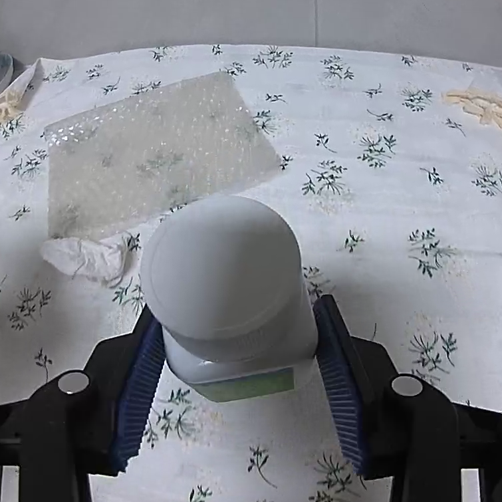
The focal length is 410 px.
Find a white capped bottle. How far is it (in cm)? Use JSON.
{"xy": [229, 278], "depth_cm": 8.5}
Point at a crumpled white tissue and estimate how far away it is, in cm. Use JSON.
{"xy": [86, 258], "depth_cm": 28.6}
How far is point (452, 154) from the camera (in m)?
0.354
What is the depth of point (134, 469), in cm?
22.1
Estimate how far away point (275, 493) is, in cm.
20.6
